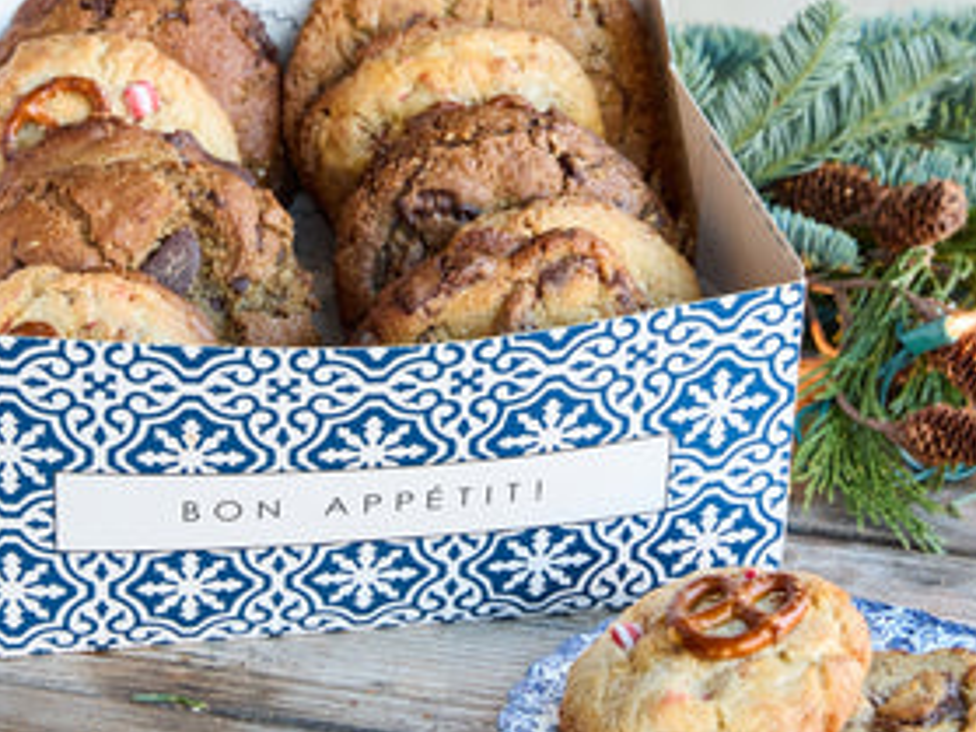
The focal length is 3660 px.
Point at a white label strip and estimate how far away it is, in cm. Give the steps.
Location: (358, 499)
Edges: (57, 520), (666, 478)
Span in the image = sqrt((666 - 57)**2 + (520 - 478)**2) = 610 px
Real span ~ 16.6 cm
Depth = focal length * real span / span in the image = 3660 * 16.6 / 610 = 99.6 cm
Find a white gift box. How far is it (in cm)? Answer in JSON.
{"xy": [313, 422], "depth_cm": 97.6}
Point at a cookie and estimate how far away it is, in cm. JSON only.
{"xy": [488, 1], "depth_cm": 116.1}
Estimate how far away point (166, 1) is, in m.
1.140
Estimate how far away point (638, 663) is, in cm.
94.1
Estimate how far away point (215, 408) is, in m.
0.970
